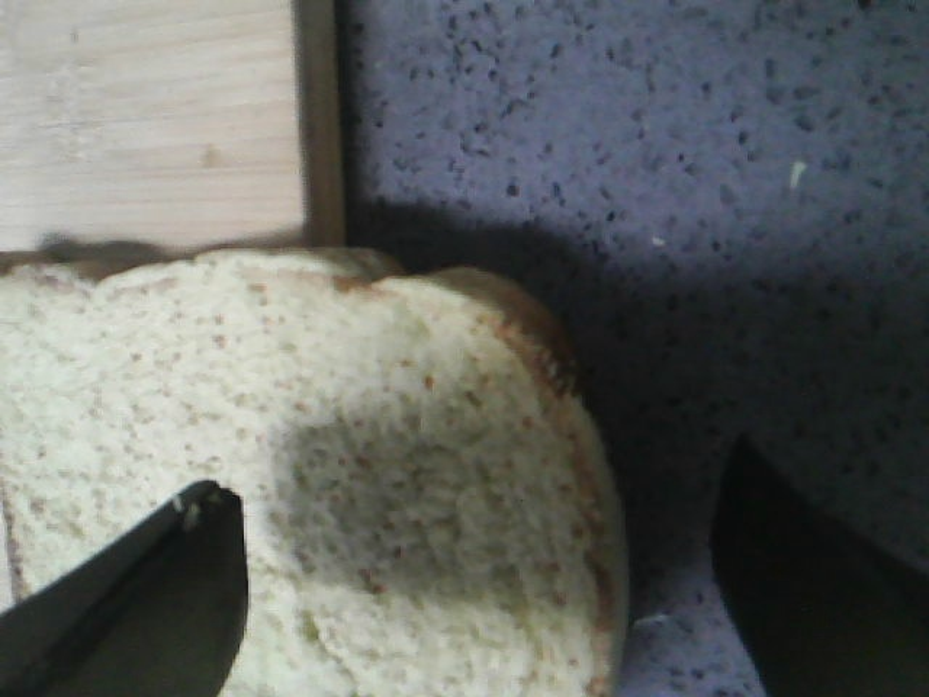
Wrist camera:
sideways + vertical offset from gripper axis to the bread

Go 15 mm to the left and 11 mm up.

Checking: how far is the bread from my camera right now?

Approximately 128 mm.

